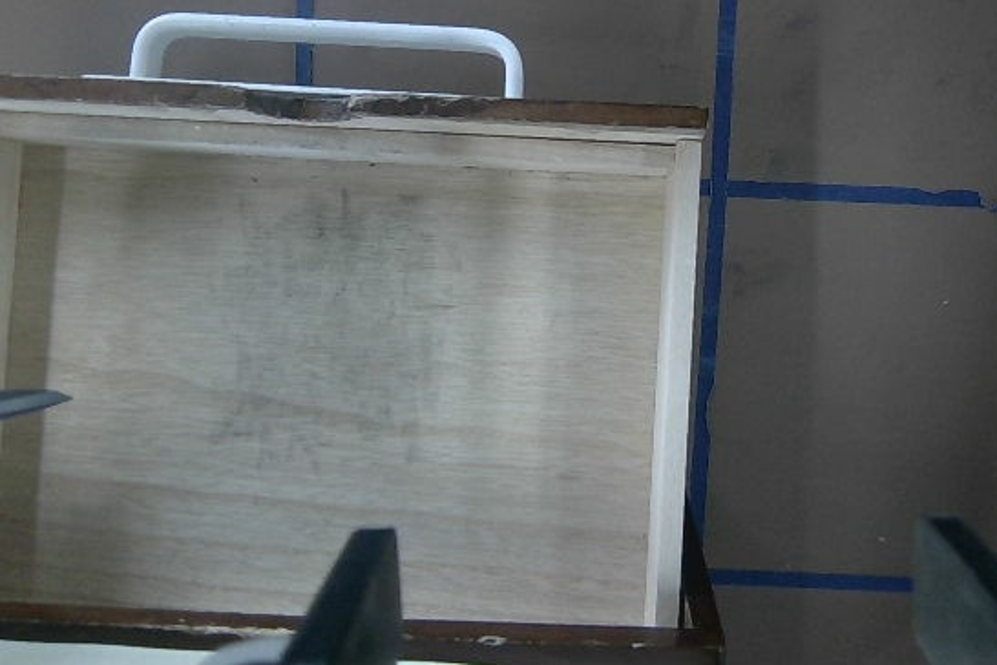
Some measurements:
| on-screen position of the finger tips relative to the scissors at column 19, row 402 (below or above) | below |
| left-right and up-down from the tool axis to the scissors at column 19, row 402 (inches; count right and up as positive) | (-10.3, -1.5) |
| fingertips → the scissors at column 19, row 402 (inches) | 13.3 |
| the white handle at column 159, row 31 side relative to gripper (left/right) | left |
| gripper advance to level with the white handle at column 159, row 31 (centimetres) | 20.5 |
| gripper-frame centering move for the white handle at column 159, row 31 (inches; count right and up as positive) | (-7.5, 4.8) |
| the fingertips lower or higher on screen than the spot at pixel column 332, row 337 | lower |
